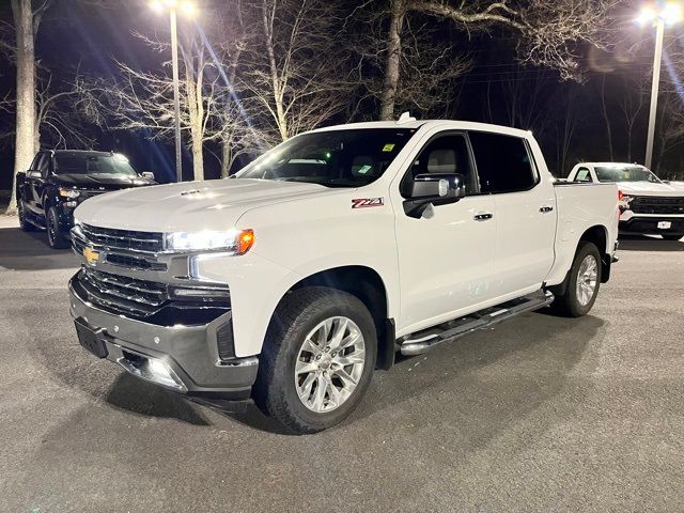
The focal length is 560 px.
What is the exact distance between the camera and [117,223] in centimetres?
340

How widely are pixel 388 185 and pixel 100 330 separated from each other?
206 cm

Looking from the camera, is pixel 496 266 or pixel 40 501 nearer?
pixel 40 501

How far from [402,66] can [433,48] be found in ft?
4.63

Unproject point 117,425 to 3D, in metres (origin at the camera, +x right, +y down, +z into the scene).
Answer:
(-1.45, 1.09, 3.63)

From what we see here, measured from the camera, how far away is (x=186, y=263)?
120 inches

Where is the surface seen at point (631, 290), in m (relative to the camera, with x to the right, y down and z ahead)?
(3.93, 0.46, 7.64)

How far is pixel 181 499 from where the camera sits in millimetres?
2852

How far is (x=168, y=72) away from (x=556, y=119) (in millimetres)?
36395

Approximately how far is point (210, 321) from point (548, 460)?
208cm

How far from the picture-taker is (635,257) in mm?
10500

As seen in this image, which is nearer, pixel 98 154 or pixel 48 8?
pixel 98 154

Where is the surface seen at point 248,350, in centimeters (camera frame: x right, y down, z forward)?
(-52, 52, 312)

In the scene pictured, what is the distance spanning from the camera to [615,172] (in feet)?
44.4

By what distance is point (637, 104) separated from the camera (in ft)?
143

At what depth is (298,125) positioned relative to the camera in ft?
70.1

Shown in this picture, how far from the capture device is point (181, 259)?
3062 mm

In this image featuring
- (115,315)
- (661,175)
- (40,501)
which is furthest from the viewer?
(661,175)

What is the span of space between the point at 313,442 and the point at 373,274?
1134 mm

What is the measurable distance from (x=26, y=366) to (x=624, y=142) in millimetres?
49802

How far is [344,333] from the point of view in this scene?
3.63 metres

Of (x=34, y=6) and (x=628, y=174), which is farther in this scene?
(x=34, y=6)

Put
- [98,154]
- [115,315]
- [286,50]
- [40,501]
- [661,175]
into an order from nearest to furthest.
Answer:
[40,501] < [115,315] < [98,154] < [286,50] < [661,175]
